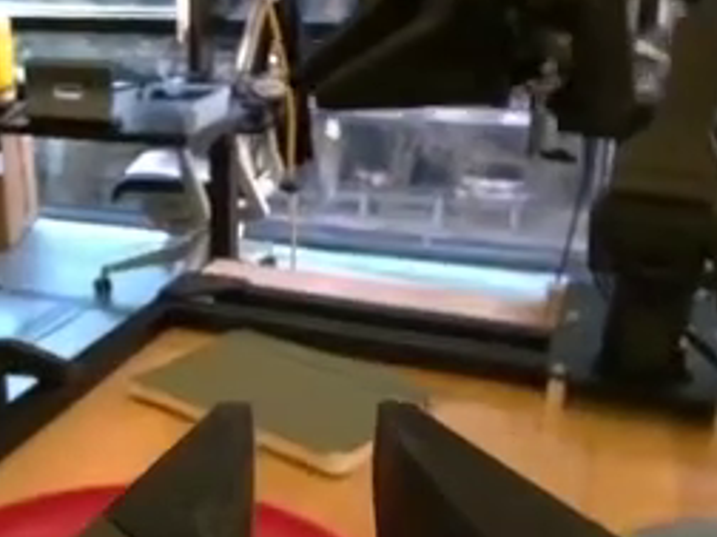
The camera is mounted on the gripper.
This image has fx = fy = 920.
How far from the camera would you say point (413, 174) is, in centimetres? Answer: I'd estimate 327 centimetres.
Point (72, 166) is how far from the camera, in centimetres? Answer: The camera is 356 centimetres from point (72, 166).
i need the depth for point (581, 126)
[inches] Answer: About 16 inches.
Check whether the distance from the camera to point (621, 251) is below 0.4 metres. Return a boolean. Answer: False
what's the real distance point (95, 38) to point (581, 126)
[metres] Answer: Best guess: 3.32 metres.
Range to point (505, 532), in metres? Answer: Close to 0.07 metres.
